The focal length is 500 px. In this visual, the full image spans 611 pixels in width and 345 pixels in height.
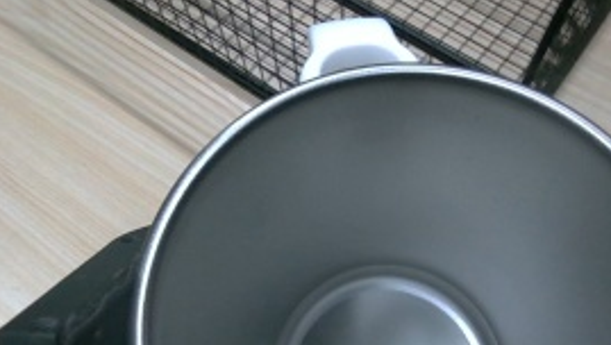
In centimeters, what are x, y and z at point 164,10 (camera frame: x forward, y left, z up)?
(32.7, 8.6, 10.0)

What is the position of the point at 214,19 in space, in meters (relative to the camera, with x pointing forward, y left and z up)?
(0.319, 0.054, 0.093)

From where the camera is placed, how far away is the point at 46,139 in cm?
28.7

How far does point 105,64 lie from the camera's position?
311 mm

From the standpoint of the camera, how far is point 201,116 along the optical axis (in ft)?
0.934

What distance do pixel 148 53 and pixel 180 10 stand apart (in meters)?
0.036

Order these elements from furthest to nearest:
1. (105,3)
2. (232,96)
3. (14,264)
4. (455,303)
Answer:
(105,3) > (232,96) > (14,264) > (455,303)

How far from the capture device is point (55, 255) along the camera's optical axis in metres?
0.251

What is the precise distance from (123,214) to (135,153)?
36 mm

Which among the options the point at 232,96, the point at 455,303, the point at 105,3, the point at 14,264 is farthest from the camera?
the point at 105,3

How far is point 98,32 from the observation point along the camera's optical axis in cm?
32.5

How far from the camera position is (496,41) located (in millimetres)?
292

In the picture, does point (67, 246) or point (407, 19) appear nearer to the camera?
point (67, 246)

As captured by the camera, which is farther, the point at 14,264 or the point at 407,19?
the point at 407,19

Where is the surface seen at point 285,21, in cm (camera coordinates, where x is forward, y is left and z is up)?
(31.3, 1.1, 9.2)

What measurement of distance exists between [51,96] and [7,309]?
12.3 cm

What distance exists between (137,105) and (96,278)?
0.238 meters

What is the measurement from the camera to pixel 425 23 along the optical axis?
0.992 feet

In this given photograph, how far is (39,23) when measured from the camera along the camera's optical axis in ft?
1.093

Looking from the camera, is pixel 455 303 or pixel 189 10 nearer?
pixel 455 303

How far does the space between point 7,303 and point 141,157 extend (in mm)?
91

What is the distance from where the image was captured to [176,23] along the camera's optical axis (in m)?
0.316

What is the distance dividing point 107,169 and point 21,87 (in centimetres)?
8.2
